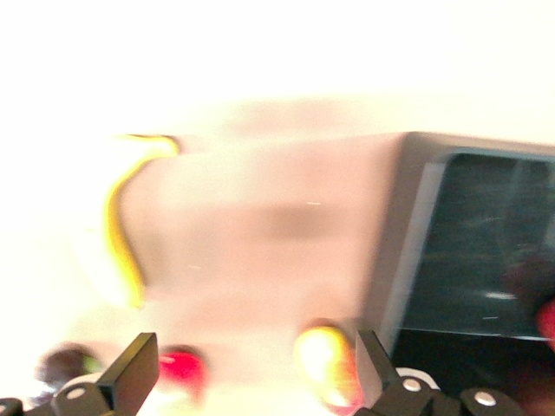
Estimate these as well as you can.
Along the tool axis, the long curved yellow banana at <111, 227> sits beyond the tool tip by 0.157 m.
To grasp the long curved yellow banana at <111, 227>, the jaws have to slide left.
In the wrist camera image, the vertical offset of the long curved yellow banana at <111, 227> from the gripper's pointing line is 0.034 m up.
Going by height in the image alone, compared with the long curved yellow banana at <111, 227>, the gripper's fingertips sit lower.
